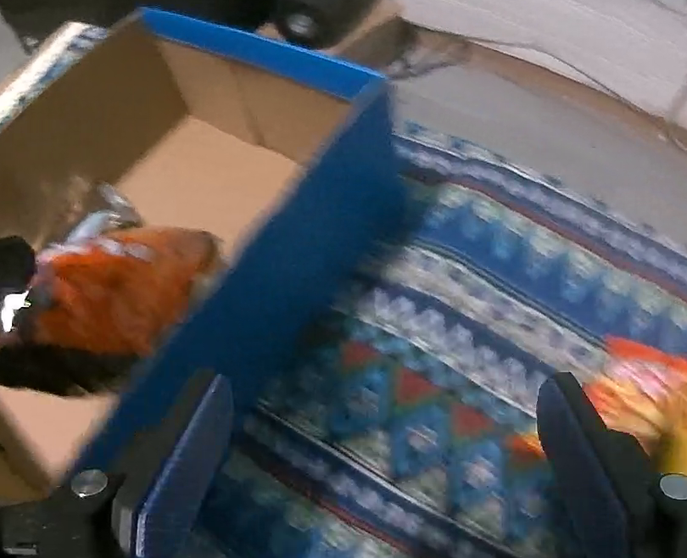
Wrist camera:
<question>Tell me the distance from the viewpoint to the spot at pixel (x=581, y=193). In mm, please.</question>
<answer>305 mm</answer>
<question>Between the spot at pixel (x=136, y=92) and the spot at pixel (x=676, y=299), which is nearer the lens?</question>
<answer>the spot at pixel (x=676, y=299)</answer>
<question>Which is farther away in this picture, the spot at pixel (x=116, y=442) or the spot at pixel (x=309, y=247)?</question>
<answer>the spot at pixel (x=309, y=247)</answer>
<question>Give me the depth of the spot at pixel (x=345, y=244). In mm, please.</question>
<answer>289 mm</answer>
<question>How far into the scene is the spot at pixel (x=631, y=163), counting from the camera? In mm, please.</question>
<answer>770 mm</answer>
